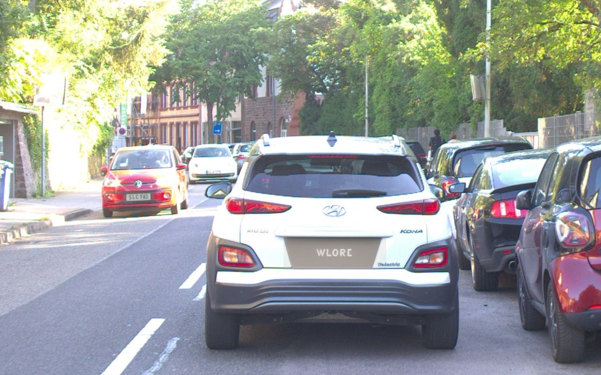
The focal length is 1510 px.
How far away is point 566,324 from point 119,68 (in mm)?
39891

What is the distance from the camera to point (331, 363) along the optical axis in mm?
10269

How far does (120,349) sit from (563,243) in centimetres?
327

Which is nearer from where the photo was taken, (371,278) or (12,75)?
(371,278)

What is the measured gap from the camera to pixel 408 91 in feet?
223

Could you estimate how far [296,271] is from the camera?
1000 centimetres

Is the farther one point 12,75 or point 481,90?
point 481,90

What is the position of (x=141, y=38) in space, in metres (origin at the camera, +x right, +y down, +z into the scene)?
(-5.51, -5.13, 52.02)

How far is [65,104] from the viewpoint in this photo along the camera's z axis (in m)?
40.7

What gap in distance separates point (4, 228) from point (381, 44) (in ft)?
147

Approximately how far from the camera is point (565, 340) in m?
10.6

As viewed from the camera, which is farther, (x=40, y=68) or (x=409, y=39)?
(x=409, y=39)

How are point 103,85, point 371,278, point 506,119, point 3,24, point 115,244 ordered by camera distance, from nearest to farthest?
point 371,278
point 115,244
point 3,24
point 506,119
point 103,85

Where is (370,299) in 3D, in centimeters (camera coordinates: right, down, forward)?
(46, 73, 992)

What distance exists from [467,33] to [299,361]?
35.7 metres

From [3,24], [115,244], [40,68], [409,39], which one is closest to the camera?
[115,244]

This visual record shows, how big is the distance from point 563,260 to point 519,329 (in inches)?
98.2

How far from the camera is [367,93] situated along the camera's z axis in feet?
259

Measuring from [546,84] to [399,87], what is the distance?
27515 mm

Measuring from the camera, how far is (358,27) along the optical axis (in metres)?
76.7

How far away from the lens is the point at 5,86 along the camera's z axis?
104 ft

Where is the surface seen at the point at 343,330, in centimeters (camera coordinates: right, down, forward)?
(31, 102, 1088)

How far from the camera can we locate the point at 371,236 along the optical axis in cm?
996
